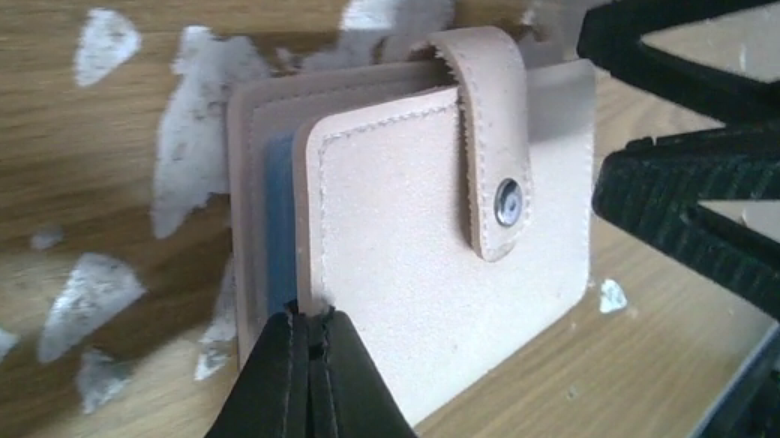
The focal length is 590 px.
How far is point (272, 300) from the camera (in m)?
0.105
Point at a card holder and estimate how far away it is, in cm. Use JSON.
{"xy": [444, 170], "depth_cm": 11.0}
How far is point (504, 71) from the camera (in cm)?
11.7
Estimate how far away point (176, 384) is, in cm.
10.2
